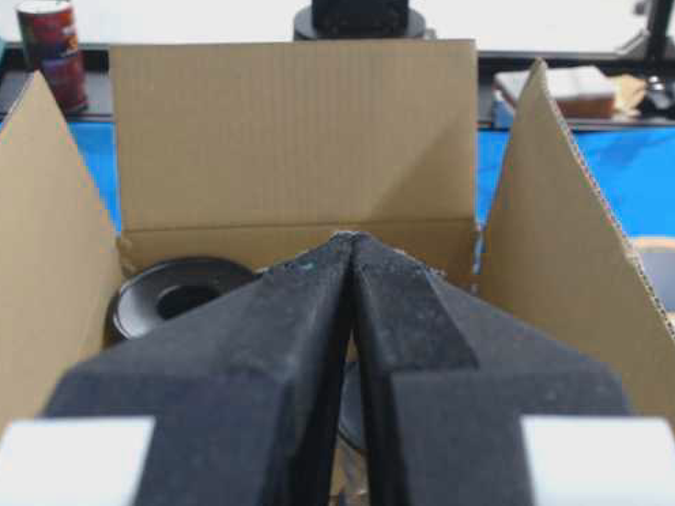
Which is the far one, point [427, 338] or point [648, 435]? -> Point [427, 338]
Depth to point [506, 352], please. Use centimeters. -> About 8.5 cm
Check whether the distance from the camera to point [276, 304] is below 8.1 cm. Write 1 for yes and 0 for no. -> 0
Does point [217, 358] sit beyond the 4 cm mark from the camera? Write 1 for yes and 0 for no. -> 1
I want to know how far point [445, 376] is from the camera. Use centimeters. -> About 7.7 cm
